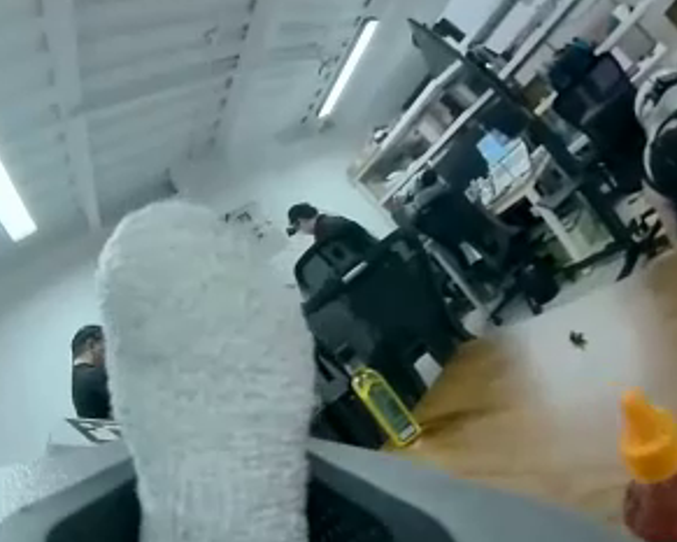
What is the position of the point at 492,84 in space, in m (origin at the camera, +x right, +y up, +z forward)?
(0.726, 0.811, 1.504)

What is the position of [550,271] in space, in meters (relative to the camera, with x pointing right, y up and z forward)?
(1.565, -0.008, 2.581)

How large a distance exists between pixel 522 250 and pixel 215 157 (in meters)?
2.976

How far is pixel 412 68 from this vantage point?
163.78 inches

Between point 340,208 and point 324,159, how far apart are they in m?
0.722

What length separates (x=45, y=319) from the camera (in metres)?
2.174

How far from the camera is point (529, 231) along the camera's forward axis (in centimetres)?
262.8

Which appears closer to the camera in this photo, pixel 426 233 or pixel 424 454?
pixel 424 454

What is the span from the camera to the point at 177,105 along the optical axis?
256.1 centimetres

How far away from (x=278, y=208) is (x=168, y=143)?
1275 mm

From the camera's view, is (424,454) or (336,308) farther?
(336,308)

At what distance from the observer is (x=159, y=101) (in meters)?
2.350

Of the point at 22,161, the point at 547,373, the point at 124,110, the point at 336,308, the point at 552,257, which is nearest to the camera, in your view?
the point at 547,373

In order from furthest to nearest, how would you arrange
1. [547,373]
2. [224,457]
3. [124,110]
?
[124,110] → [547,373] → [224,457]

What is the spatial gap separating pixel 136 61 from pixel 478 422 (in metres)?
2.605

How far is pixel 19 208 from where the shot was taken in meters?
1.497

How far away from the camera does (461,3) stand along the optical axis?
12.143 feet

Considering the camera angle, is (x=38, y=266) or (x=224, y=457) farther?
(x=38, y=266)

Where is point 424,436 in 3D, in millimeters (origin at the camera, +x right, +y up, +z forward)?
(163, -291, 622)

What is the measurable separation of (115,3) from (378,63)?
10.416 feet

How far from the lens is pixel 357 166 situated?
4217 mm

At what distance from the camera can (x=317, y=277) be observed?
1188 mm

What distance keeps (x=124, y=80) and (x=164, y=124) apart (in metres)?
0.700
